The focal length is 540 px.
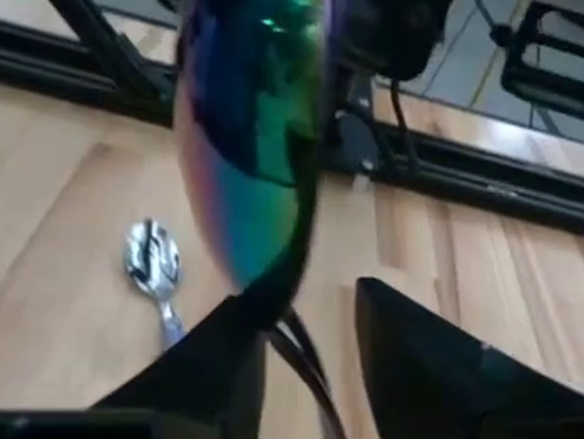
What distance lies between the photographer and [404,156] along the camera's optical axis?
0.49m

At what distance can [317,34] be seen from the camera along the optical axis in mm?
73

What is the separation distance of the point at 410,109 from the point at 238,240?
0.53 meters

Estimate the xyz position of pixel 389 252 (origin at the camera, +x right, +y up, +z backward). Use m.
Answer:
(0.072, -0.024, -0.410)

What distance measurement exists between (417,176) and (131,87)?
0.825 feet

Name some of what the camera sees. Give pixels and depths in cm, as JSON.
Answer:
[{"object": "silver spoon", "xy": [151, 262], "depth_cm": 33.0}, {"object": "bowl", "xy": [258, 84], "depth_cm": 7.3}]

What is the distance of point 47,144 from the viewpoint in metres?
0.40

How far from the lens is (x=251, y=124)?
75mm

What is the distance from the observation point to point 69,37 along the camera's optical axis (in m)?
0.48

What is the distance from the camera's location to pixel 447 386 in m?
0.07

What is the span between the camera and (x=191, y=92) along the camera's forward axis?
0.253 ft

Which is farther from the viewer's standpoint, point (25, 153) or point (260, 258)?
point (25, 153)

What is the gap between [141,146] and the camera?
1.401 ft

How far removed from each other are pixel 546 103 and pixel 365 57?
56 millimetres

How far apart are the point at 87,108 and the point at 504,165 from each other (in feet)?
1.24

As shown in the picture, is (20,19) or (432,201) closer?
(432,201)

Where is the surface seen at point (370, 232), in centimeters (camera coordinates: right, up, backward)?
(6.0, -0.9, -42.2)

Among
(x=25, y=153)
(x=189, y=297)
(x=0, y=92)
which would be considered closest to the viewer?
(x=189, y=297)
